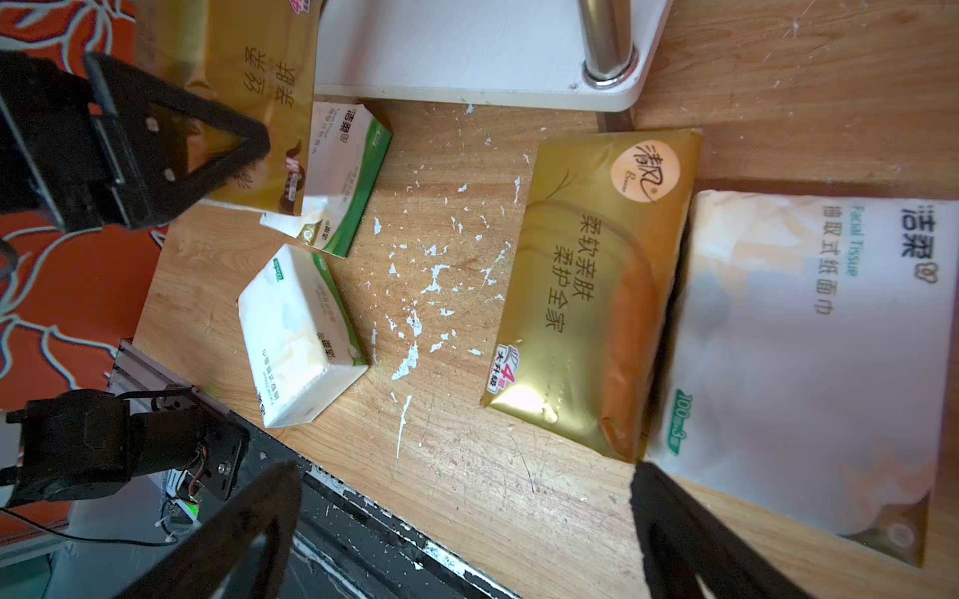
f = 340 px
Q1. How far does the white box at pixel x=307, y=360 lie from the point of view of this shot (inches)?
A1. 11.1 inches

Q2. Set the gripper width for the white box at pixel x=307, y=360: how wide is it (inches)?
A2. 3.9 inches

